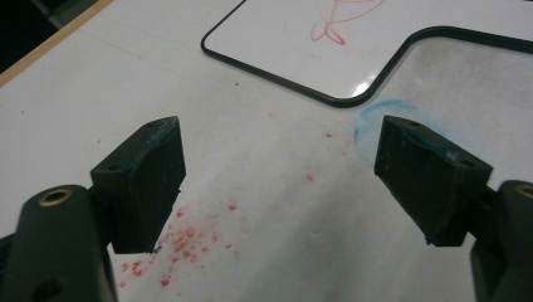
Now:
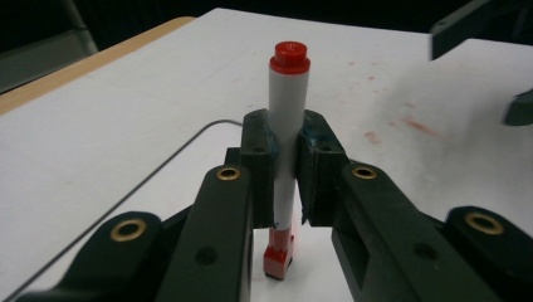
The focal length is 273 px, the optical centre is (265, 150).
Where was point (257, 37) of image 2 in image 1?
out of view
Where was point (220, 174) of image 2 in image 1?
on the gripper
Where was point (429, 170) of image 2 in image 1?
out of view
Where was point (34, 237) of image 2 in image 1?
[211, 12]
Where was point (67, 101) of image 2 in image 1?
out of view
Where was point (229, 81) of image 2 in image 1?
out of view
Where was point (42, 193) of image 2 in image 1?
out of view
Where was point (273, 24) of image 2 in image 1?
out of view
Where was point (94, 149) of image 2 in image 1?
out of view
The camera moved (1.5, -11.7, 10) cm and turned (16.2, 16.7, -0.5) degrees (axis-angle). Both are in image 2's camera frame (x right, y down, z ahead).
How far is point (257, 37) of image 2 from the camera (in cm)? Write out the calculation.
Match in image 1: out of view, so can't triangulate
Depth by eye ≈ 40.5 cm
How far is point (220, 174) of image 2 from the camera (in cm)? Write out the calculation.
Match in image 1: it moves with the camera, so can't triangulate
Depth by eye ≈ 7.8 cm
